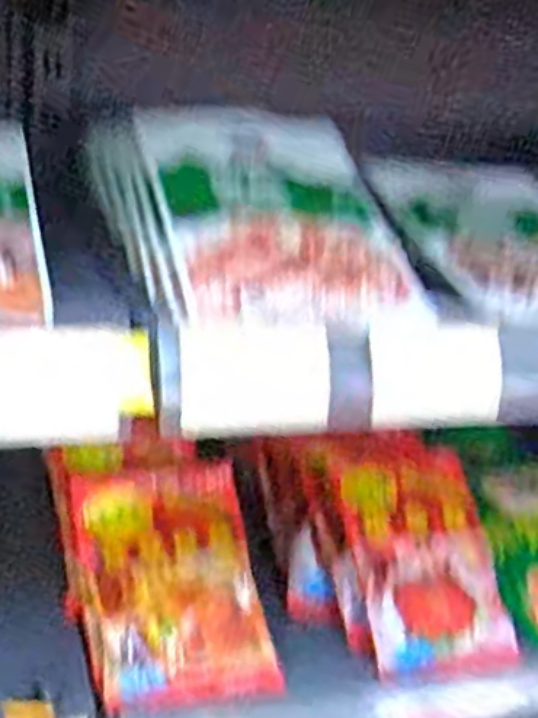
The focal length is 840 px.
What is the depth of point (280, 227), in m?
0.439
